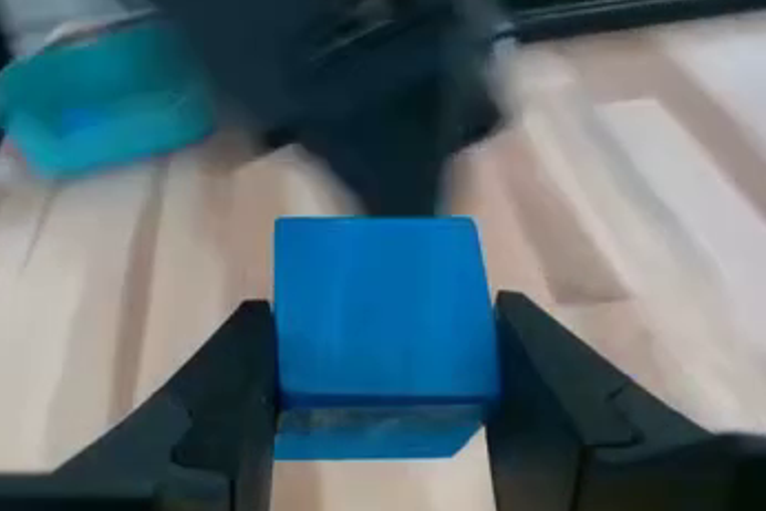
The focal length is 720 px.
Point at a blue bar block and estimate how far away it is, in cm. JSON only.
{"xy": [390, 374], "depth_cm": 9.4}
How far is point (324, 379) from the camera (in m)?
0.093
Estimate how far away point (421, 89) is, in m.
0.162
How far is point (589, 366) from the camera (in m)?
0.080
